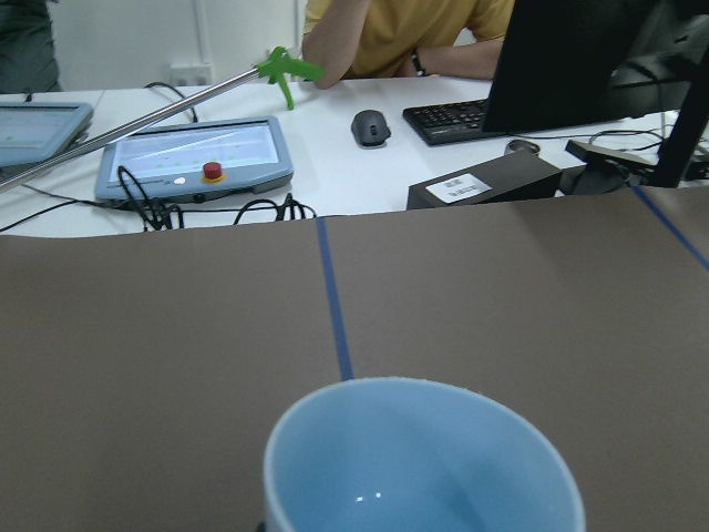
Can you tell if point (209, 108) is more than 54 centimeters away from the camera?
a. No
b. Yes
b
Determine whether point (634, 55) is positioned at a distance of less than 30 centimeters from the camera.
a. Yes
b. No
b
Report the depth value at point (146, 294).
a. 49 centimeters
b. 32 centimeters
a
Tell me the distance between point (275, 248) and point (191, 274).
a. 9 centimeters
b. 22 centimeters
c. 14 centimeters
a
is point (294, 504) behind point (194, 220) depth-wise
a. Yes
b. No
b
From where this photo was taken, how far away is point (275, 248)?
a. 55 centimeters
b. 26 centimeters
a
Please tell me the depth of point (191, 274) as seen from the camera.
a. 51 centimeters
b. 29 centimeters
a
